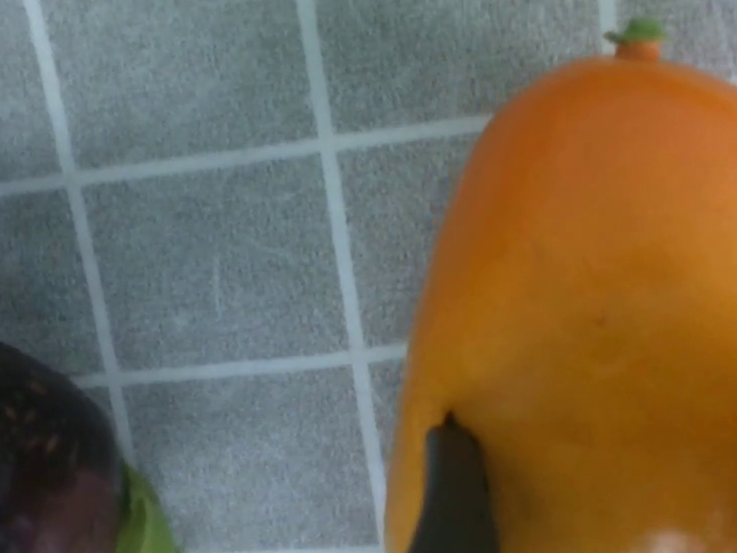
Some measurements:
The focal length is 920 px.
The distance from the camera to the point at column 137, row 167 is 164 millimetres.
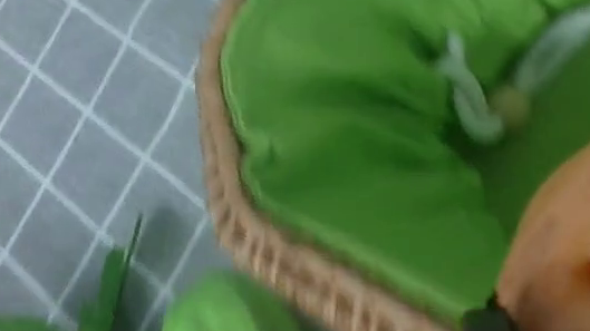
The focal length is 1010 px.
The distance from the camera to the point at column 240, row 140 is 270 millimetres.
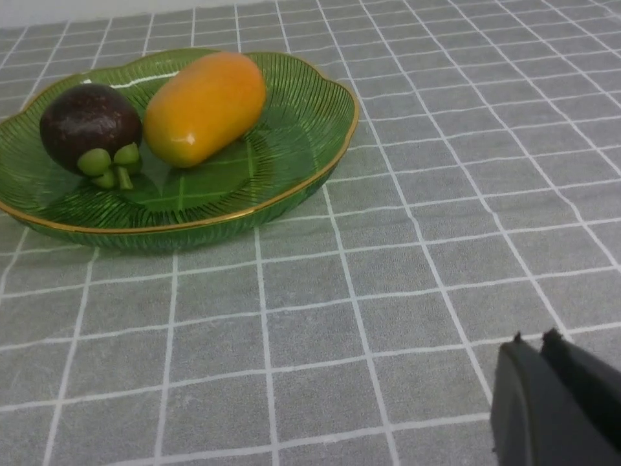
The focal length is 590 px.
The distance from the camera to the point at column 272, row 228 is 362 millimetres.
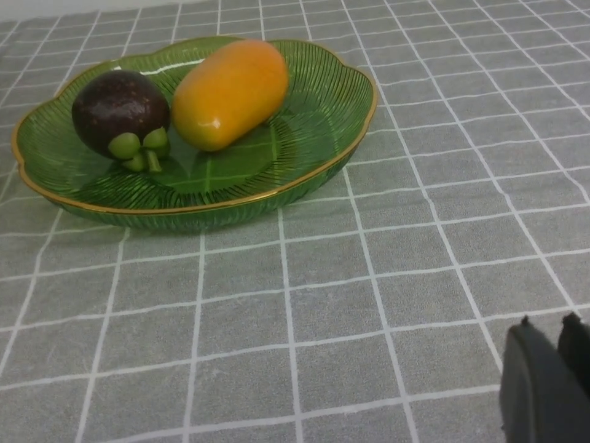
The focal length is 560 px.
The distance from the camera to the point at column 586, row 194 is 344 millimetres.
